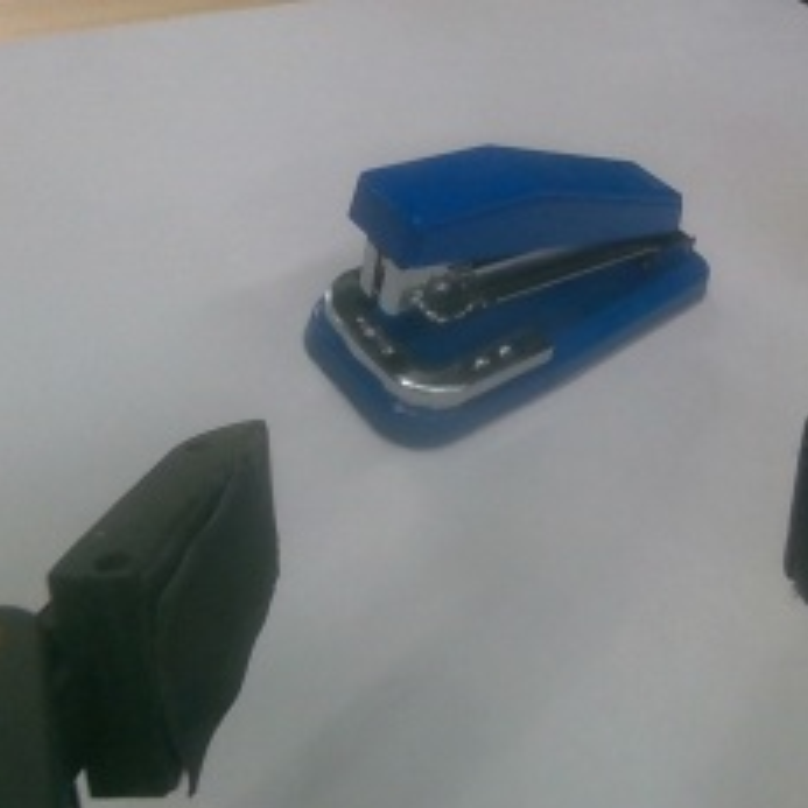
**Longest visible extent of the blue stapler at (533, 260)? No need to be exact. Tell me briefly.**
0.11 metres.

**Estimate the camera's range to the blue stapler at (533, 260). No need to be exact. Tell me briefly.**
Around 0.21 metres.

